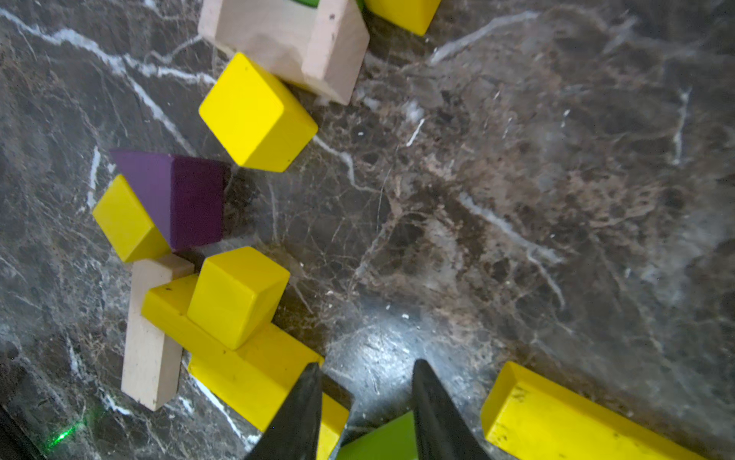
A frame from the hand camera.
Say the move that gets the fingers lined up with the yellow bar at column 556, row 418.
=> Shift it 7.4 centimetres right and 1.9 centimetres down.
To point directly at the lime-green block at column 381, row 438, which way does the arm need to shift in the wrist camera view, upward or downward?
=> I'd say down.
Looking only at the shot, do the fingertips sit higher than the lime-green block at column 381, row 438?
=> Yes.
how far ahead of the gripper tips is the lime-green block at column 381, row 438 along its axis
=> 0.7 centimetres forward.
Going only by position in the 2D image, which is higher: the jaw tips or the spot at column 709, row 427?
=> In the 2D image, the jaw tips appear higher than the spot at column 709, row 427.
